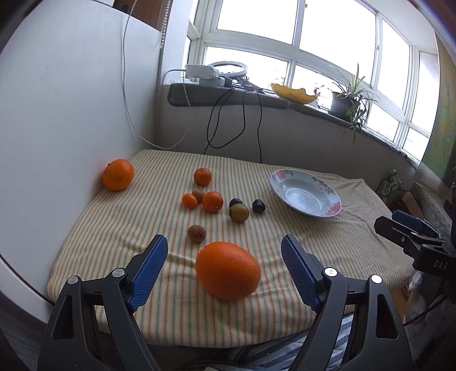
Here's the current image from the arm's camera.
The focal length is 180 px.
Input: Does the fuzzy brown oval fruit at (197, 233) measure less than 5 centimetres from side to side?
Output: Yes.
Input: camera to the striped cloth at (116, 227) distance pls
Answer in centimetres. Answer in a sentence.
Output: Seen from the camera, the striped cloth at (116, 227) lies at a depth of 23.8 centimetres.
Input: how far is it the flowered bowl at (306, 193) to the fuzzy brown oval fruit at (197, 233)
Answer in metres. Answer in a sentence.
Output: Going straight from the flowered bowl at (306, 193) to the fuzzy brown oval fruit at (197, 233) covers 0.290 metres.
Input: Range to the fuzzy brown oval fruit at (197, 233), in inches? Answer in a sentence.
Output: Looking through the camera, the fuzzy brown oval fruit at (197, 233) is about 9.4 inches away.
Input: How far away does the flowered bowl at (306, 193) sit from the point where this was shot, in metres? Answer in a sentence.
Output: The flowered bowl at (306, 193) lies at roughly 0.394 metres from the camera.
